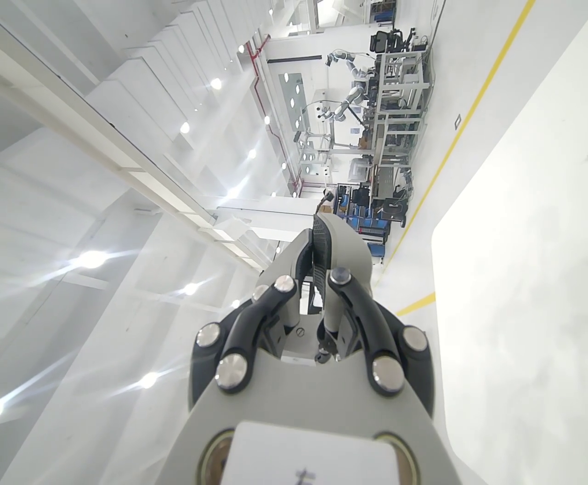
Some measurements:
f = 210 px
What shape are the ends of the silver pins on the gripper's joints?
The ends of the silver pins are round.

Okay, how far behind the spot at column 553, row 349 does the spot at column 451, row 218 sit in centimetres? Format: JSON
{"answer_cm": 34.1}

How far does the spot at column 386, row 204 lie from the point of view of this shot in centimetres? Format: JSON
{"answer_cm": 410.5}

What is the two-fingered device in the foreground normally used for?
Gripping and picking up objects

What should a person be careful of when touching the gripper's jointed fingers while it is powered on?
Avoid getting fingers pinched

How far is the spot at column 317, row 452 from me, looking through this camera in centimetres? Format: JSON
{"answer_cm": 4.5}

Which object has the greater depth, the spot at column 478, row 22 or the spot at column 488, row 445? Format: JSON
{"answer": "spot at column 478, row 22"}

